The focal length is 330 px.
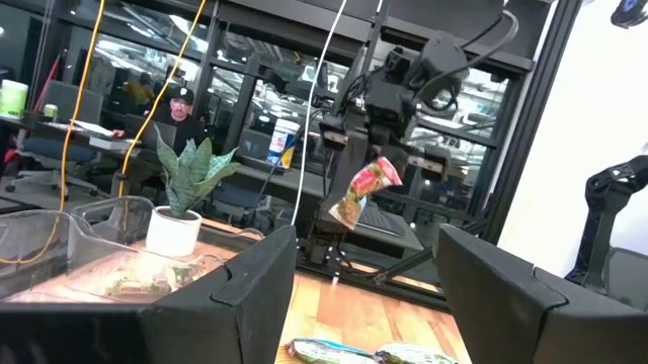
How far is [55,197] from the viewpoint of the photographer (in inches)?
120.05

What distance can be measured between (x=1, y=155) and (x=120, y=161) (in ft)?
5.82

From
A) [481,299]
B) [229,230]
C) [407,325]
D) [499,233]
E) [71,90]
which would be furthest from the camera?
[71,90]

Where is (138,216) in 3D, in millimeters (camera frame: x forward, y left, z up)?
(626, 364, -61)

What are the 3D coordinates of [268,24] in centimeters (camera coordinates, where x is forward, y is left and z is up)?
(306.0, 54.7, 150.9)

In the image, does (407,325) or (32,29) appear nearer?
(407,325)

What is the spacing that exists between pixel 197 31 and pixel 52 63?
65.23 inches

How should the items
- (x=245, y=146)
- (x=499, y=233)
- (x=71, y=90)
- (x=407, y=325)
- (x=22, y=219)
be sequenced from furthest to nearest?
1. (x=71, y=90)
2. (x=245, y=146)
3. (x=499, y=233)
4. (x=407, y=325)
5. (x=22, y=219)

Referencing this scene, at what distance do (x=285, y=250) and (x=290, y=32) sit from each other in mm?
3327

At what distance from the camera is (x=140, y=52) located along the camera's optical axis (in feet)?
11.42

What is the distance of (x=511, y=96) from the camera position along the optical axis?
11.119 ft

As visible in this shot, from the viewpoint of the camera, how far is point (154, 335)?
0.04m

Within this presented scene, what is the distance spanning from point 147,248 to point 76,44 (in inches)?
160.33

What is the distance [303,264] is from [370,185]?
411 millimetres

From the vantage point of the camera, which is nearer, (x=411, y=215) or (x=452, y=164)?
(x=452, y=164)

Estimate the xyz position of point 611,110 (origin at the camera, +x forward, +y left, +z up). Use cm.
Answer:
(77.3, -67.7, 17.8)

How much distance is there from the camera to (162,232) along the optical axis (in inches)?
24.95

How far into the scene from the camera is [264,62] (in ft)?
3.86

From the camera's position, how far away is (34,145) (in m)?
2.89

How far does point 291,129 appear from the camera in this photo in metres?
1.42

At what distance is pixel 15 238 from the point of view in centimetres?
40.4

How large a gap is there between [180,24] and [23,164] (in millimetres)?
2099

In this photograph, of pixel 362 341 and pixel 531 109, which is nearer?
pixel 362 341
